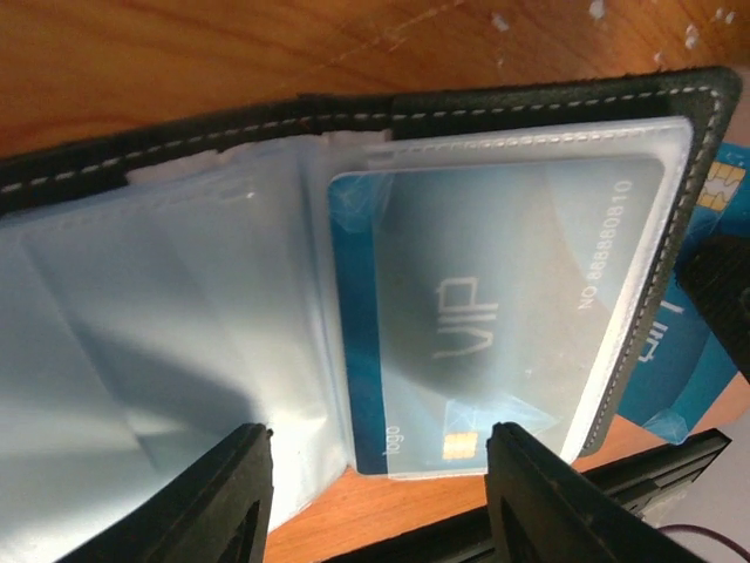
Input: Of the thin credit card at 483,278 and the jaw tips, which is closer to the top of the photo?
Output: The thin credit card at 483,278
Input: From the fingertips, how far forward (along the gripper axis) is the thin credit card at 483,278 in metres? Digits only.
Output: 0.005
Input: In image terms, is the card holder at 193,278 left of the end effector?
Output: Yes
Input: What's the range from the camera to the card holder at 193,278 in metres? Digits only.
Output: 0.077
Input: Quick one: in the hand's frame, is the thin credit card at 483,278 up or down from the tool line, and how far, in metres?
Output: up: 0.037
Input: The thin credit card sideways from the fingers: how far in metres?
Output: right: 0.019
